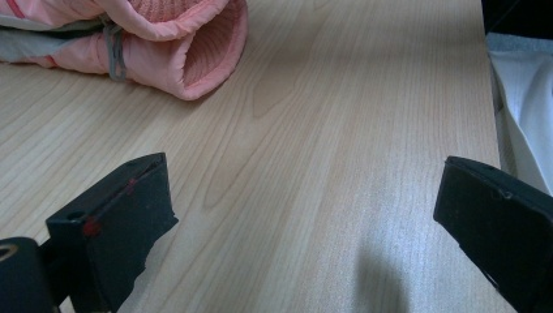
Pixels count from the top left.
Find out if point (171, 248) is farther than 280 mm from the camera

nope

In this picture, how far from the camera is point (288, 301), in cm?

about 10.5 cm

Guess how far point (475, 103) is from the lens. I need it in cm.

about 16.7 cm

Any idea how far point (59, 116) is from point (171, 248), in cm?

about 11.0 cm

